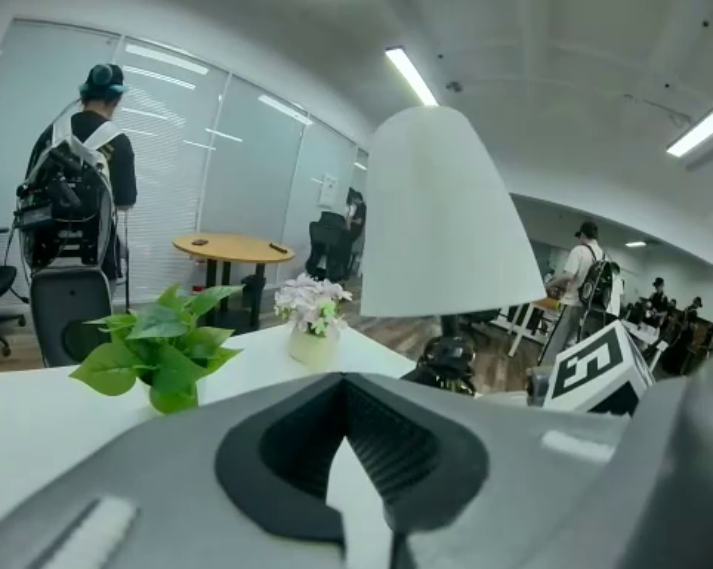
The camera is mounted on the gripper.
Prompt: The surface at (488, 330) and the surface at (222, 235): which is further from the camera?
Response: The surface at (488, 330).

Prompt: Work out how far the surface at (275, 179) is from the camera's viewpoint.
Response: Approximately 2.23 m.

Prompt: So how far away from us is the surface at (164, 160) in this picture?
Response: Approximately 1.30 m.

